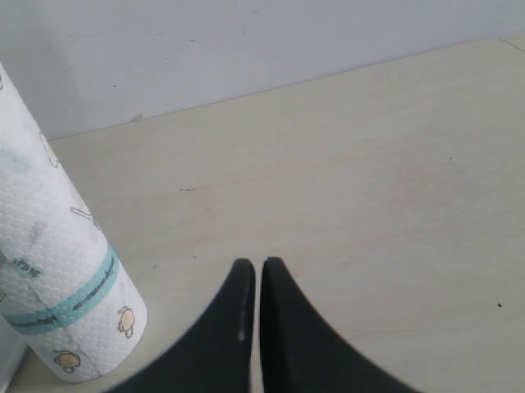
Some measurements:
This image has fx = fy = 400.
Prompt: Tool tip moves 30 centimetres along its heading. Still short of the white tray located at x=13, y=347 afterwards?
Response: no

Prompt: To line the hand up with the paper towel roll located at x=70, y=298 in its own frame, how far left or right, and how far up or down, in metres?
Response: Move 0.124 metres to the left and 0.096 metres down.

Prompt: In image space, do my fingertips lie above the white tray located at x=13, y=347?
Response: Yes.

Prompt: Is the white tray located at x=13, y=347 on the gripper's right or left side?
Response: left

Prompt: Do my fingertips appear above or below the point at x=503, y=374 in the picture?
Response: In the picture, the fingertips are above the point at x=503, y=374.

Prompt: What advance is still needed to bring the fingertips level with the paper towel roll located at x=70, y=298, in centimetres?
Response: 12.6 centimetres more.

